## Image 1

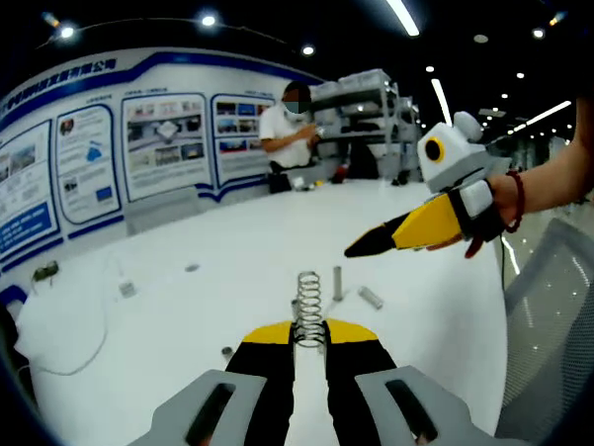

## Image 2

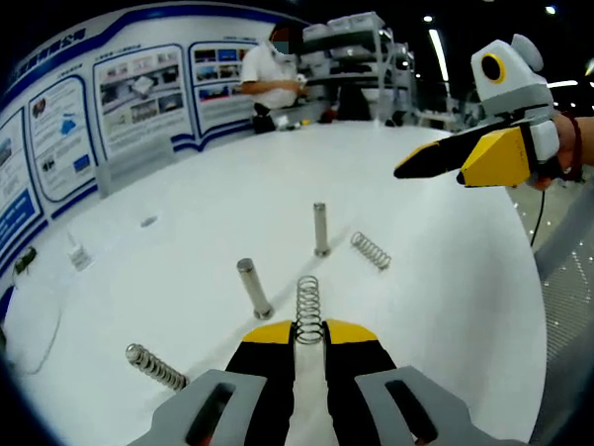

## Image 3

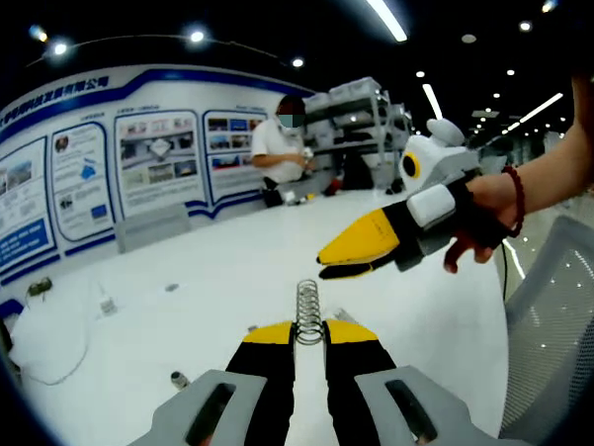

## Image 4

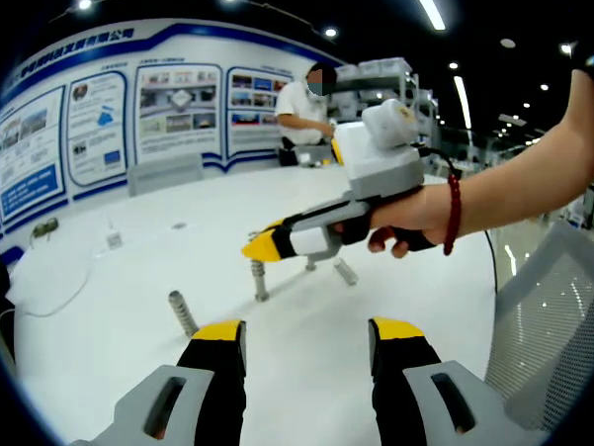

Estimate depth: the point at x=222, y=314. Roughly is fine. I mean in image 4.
21 centimetres
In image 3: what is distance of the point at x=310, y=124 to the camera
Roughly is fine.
312 centimetres
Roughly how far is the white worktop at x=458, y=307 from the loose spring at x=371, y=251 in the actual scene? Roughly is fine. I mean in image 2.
11 centimetres
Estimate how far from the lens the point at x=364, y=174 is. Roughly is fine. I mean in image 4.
15 centimetres
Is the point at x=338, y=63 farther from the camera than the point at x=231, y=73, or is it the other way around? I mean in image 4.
the point at x=338, y=63
